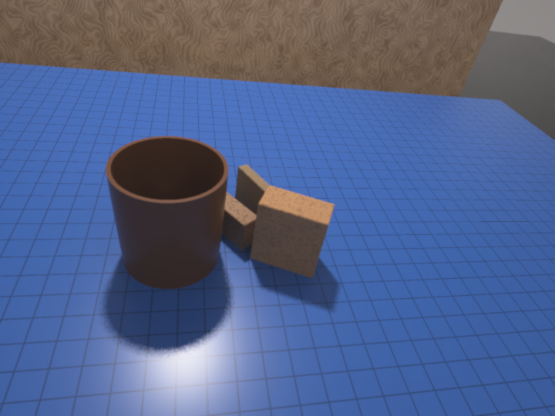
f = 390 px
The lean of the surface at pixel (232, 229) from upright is 0 deg.
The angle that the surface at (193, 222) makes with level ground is 89 deg.
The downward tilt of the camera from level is 39 deg.
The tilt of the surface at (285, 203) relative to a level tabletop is 0 deg.
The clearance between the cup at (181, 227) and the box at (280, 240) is 0.027 m.
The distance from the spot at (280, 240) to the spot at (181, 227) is 0.095 m.
